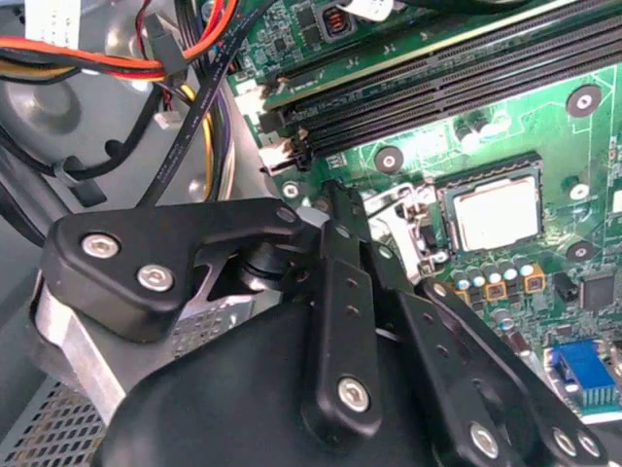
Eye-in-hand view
sensor-to-surface at column 531, row 340 distance: 21.9 centimeters
the green motherboard near column 544, row 127 → the surface at column 597, row 402 length: 15.3 centimeters
the cpu near column 496, row 213 camera depth: 16.5 centimeters
Distance (the cpu near column 496, row 213, the surface at column 143, row 259): 14.5 centimeters
distance camera to the surface at column 597, row 402: 20.1 centimeters
measured distance the surface at column 531, row 340 to the surface at column 358, row 70: 19.0 centimeters
the green motherboard near column 544, row 127 camera range: 15.1 centimeters
measured distance the surface at column 242, row 277 to the surface at column 603, row 102: 14.8 centimeters
